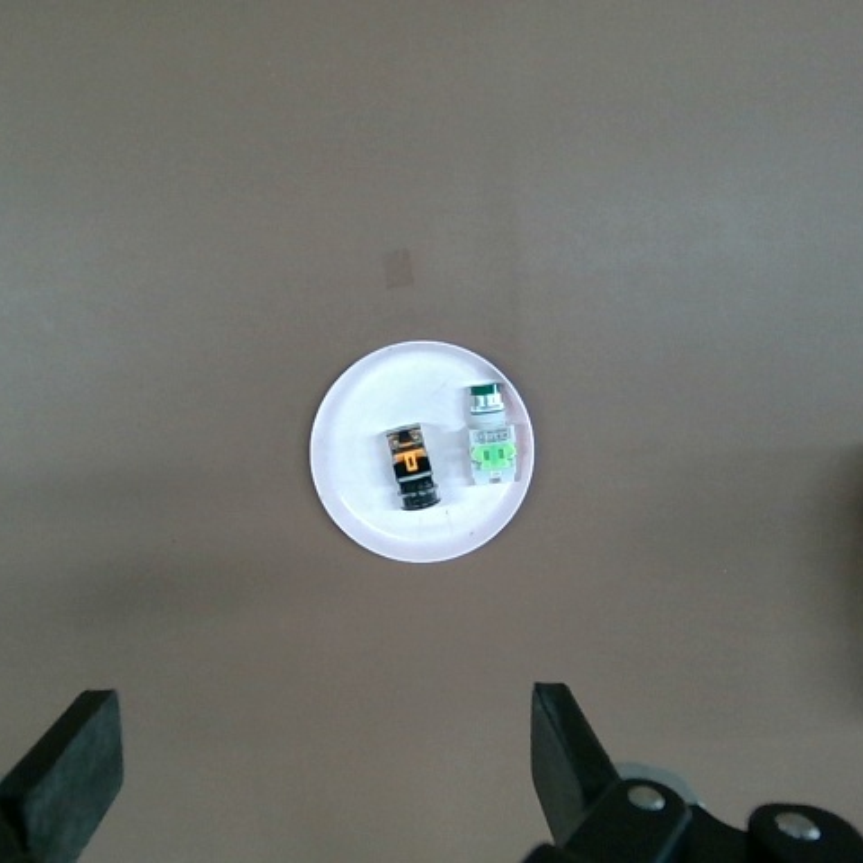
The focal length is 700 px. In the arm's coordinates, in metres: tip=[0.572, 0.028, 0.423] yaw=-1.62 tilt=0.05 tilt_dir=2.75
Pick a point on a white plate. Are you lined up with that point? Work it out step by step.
White plate: at (410, 382)
Spot straight below the gripper: (371, 443)
Offset right in the image ≈ 0.034 m
Offset up in the image ≈ 0.051 m
Image right, in the arm's axes = (cos(yaw), sin(yaw)) = (cos(-1.62), sin(-1.62)) = (-0.049, -0.999)
Image up, in the arm's axes = (-sin(yaw), cos(yaw)) = (0.999, -0.049)
Move = offset right × image right + offset up × image up = 0.034 × (-0.049, -0.999) + 0.051 × (0.999, -0.049) = (0.049, -0.036) m
New position = tip + move = (0.572, 0.028) + (0.049, -0.036) = (0.621, -0.008) m
Distance to move = √(0.049² + (-0.036)²) = 0.061 m
Lined up (within 0.02 m)? 0.061 ≥ 0.02, so no
